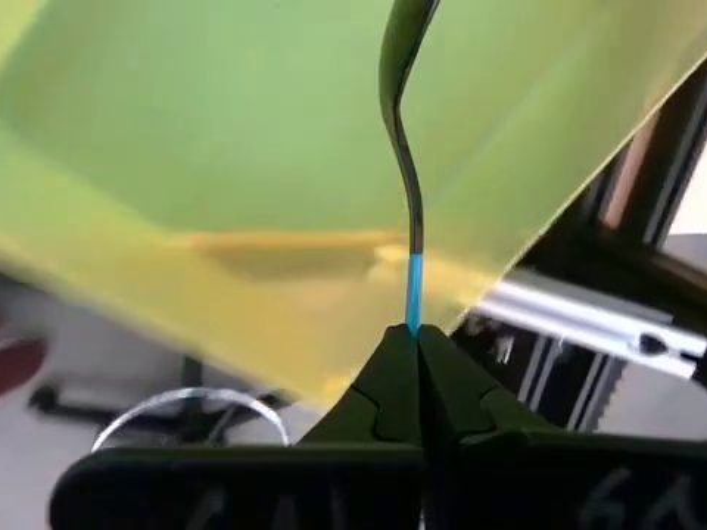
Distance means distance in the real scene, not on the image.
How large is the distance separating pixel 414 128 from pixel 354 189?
0.046 meters

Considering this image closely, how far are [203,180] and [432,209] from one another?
0.426ft

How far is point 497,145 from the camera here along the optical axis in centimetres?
26.9

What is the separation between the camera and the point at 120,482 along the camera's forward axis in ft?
0.115

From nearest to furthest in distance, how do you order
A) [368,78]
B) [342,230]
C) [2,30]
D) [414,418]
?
[414,418], [2,30], [368,78], [342,230]

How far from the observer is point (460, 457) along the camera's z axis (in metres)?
0.064

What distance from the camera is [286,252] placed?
0.251 metres

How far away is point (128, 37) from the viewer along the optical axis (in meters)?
0.183

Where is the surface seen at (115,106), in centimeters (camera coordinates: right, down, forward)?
(-9.6, -6.4, 19.3)

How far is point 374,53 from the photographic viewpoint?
0.217m

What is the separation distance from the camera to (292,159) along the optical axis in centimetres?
22.4

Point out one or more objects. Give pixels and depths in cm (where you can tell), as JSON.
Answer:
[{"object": "blue-handled spoon", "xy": [405, 162]}, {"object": "yellow bin", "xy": [218, 133], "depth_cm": 21.1}]

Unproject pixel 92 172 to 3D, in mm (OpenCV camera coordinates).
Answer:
(-111, -39, 203)

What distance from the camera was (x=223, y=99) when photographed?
0.669 feet

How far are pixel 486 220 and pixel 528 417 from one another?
0.697 ft

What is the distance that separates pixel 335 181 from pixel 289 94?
46mm

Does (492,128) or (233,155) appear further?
(492,128)

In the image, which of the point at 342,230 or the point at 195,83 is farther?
the point at 342,230
